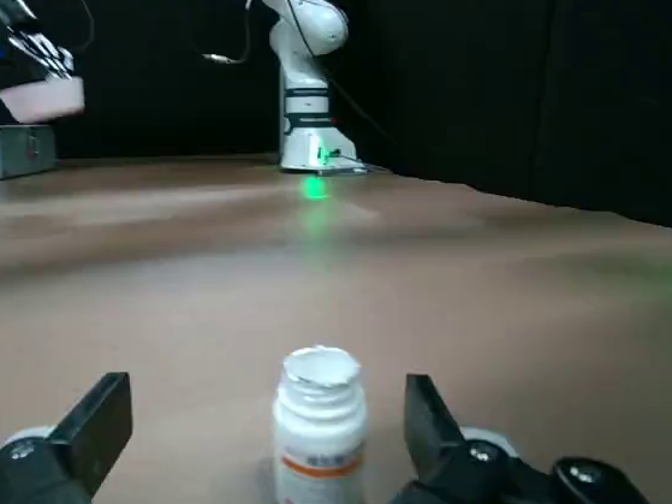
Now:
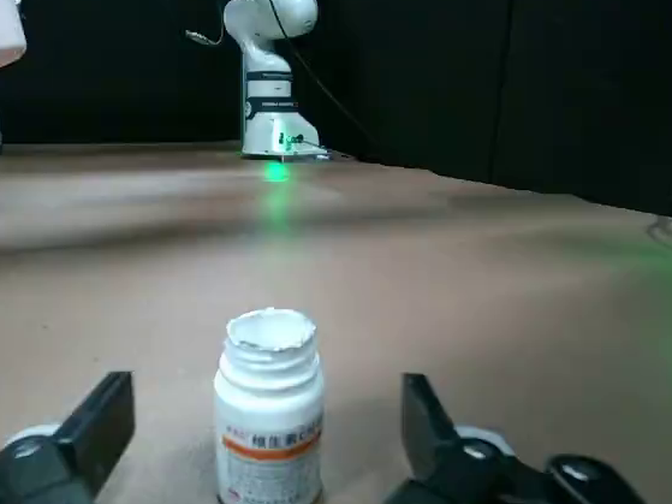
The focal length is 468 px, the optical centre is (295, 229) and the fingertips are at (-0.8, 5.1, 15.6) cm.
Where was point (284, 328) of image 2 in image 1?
[333, 367]
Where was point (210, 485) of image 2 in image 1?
[268, 494]
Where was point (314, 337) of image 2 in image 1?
[358, 375]
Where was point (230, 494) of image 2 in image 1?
out of view
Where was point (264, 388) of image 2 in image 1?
[317, 417]
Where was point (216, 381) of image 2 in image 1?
[276, 408]
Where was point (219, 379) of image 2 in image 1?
[278, 406]
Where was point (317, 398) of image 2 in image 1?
[361, 427]
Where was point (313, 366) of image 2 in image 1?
[357, 400]
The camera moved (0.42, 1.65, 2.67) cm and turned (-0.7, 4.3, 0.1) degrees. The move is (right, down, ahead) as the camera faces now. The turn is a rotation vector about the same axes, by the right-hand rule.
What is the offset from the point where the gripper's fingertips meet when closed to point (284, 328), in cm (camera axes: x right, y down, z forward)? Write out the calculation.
Same point in image 1: (333, 367)
Lens distortion: small
Without the rotation = (333, 367) rotated by (0.7, -4.3, -0.1) degrees = (298, 360)
Disparity in y = 360 − 328 = 32 px
Pixels from centre = 360 − 229 = 131 px
Depth = (focal length × move down − pixels from centre × move ahead) / disparity = (468 × 1.65 − 131 × 2.67) / 32 = (772.2 − 349.77) / 32 = 422.43 / 32 = 13.2 cm
Right of the camera = (x − centre x) × depth / focal length = (284 − 295) × 13.2 / 468 = -0.3 cm
Down from the camera = (y − centre y) × depth / focal length = (328 − 229) × 13.2 / 468 = 2.8 cm
From the fingertips = (right, down, depth) − fingertips = (-0.3, 2.8, 13.2) − (-0.8, 5.1, 15.6) = (0.5, -2.3, -2.4) cm
Between the fingers? no
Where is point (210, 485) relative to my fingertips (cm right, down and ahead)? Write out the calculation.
Same point in image 1: (268, 494)
Lens distortion: small
Without the rotation = (268, 494) rotated by (0.7, -4.3, -0.1) degrees = (233, 488)
Disparity in x = 233 − 210 = 23 px
Pixels from centre = 233 − 295 = -62 px
Depth = (focal length × move right − pixels from centre × move ahead) / disparity = (468 × 0.42 − (-62) × 2.67) / 23 = (196.56 − (-165.54)) / 23 = 362.1 / 23 = 15.7 cm
Right of the camera = (x − centre x) × depth / focal length = (210 − 295) × 15.7 / 468 = -2.9 cm
Down from the camera = (y − centre y) × depth / focal length = (485 − 229) × 15.7 / 468 = 8.6 cm
From the fingertips = (right, down, depth) − fingertips = (-2.9, 8.6, 15.7) − (-0.8, 5.1, 15.6) = (-2.1, 3.5, 0.1) cm
Between the fingers? no
